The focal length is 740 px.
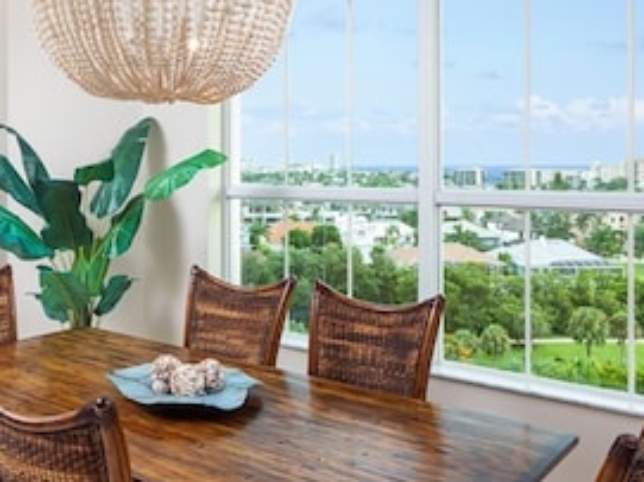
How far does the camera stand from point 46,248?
3.75 metres

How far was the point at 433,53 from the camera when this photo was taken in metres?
3.34

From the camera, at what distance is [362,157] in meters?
3.62

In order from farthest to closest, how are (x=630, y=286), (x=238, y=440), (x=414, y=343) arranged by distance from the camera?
(x=630, y=286), (x=414, y=343), (x=238, y=440)

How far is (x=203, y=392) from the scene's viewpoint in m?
2.12

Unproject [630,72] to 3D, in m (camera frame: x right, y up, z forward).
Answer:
(1.14, 0.63, 2.97)

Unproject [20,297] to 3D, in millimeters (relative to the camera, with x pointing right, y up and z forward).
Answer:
(-1871, -353, 4352)

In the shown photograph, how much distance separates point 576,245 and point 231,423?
1731mm

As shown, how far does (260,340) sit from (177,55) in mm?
1270

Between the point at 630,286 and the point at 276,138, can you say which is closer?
the point at 630,286

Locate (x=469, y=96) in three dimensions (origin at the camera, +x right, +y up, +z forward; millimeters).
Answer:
(615, 621, 3309)

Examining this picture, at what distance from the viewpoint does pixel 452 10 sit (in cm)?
332

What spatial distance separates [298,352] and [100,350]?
1214 millimetres

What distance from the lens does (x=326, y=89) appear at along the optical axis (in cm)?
374

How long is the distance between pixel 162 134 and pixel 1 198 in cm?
107

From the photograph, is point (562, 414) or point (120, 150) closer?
point (562, 414)

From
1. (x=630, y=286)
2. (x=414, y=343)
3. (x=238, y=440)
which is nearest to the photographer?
(x=238, y=440)

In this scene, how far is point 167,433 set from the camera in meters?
1.93

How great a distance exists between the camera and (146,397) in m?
2.10

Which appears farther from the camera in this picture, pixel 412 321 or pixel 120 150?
pixel 120 150

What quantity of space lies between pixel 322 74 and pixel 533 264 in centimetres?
140

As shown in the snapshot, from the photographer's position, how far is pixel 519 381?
10.6 ft

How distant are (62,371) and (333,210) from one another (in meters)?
1.72
